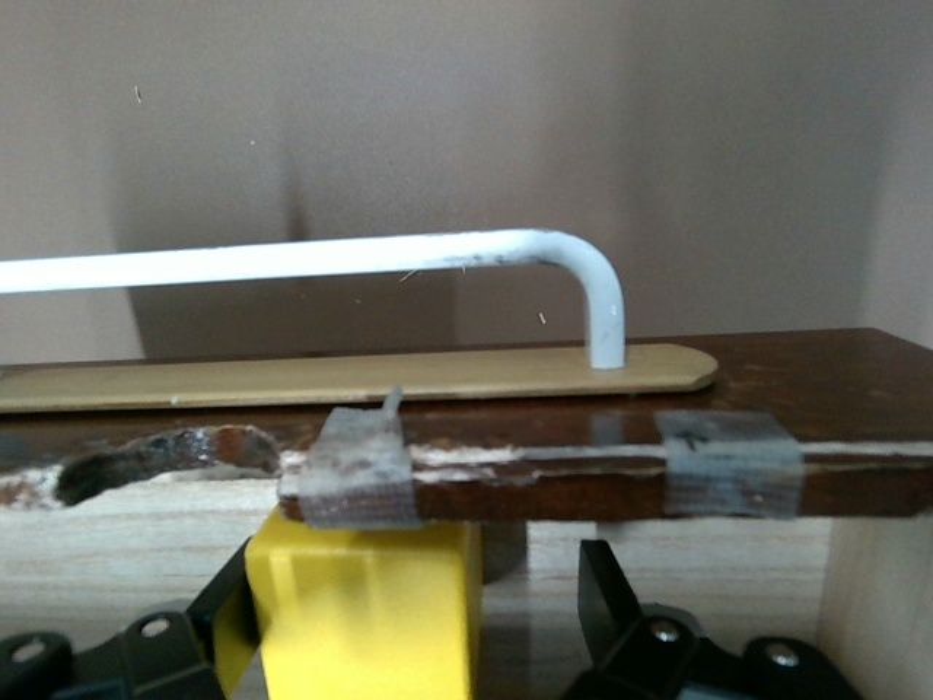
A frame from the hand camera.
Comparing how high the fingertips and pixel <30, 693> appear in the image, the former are higher.
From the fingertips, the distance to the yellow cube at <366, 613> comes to 0.04 metres.
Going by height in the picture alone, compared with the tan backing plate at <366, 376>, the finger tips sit lower.
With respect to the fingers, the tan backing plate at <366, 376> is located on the left.
